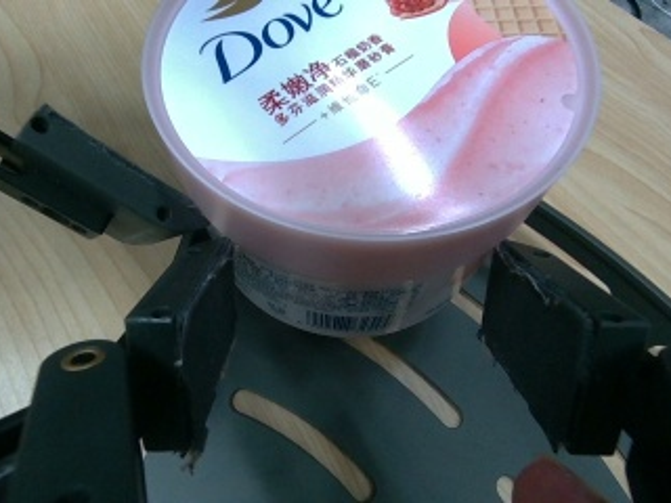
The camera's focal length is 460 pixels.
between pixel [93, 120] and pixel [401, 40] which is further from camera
Pixel [93, 120].
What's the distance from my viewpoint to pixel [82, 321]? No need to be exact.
Approximately 166 millimeters.
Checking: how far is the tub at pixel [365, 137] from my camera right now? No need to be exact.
Approximately 75 millimeters.
